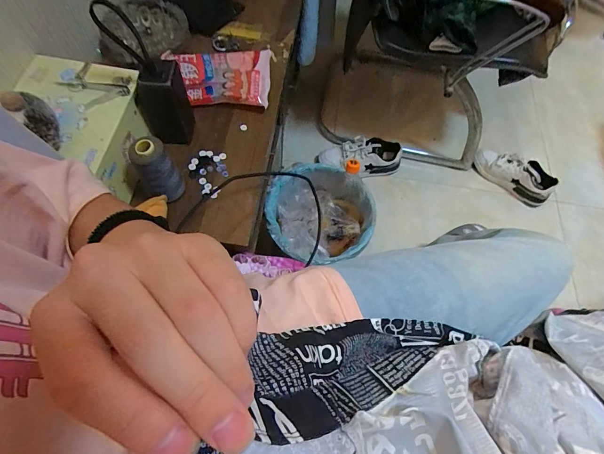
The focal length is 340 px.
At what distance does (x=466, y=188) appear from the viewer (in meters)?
1.18

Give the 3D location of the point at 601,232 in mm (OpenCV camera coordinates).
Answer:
(1008, 20, 1137)

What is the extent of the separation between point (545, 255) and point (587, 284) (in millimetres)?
740

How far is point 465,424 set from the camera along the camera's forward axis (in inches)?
12.76

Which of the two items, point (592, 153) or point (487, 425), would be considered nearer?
point (487, 425)

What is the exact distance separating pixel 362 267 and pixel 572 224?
1.09m

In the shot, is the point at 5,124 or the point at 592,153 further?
the point at 592,153

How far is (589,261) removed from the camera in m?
1.07

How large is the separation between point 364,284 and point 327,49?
100.5cm

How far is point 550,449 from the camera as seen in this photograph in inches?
12.34

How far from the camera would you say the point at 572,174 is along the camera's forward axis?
1223 mm

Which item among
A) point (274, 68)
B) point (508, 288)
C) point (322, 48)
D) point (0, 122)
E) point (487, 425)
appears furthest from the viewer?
point (322, 48)

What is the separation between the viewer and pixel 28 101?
1.236 feet

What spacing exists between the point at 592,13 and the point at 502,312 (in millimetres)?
1877

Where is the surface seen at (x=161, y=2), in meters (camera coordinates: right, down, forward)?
(-0.248, -0.397, 0.598)

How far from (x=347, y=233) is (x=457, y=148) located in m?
0.73

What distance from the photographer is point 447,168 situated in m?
1.17

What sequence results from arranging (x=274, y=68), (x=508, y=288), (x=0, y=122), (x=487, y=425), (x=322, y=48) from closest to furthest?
(x=0, y=122) → (x=487, y=425) → (x=508, y=288) → (x=274, y=68) → (x=322, y=48)

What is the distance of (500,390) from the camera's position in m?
0.35

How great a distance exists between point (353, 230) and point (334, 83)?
774mm

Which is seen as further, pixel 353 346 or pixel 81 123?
pixel 81 123

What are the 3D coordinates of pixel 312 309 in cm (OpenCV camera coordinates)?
(1.1, 8.8, 36.2)

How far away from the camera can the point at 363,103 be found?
1506mm
